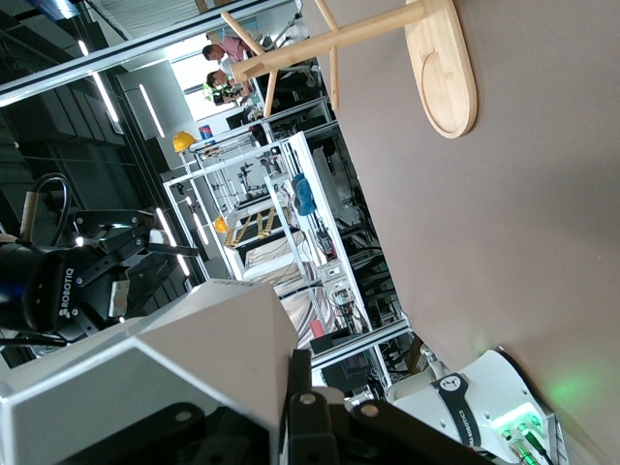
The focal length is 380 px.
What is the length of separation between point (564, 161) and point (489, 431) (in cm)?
50.8

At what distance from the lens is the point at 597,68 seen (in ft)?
1.075

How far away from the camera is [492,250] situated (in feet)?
2.024

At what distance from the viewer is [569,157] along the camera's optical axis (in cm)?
39.3

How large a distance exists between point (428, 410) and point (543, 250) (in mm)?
411

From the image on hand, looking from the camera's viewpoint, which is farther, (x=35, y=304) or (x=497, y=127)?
(x=497, y=127)

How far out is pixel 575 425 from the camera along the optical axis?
0.572 meters

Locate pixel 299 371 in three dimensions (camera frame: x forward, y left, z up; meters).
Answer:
(0.139, 0.005, -0.051)

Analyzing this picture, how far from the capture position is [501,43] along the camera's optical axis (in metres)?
0.425

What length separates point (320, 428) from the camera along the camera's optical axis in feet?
0.322

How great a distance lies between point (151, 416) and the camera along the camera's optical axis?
0.109 m

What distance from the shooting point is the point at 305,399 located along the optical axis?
117 mm

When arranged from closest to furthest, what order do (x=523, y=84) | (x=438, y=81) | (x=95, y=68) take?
(x=523, y=84)
(x=438, y=81)
(x=95, y=68)

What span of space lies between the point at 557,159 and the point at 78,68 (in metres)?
1.189

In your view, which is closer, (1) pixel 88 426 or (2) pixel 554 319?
(1) pixel 88 426

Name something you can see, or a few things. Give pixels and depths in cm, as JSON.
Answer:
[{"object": "cup", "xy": [145, 378], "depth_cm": 13.5}]

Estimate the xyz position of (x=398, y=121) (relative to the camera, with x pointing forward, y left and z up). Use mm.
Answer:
(788, -181, 237)

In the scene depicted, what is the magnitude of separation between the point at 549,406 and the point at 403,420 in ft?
2.246
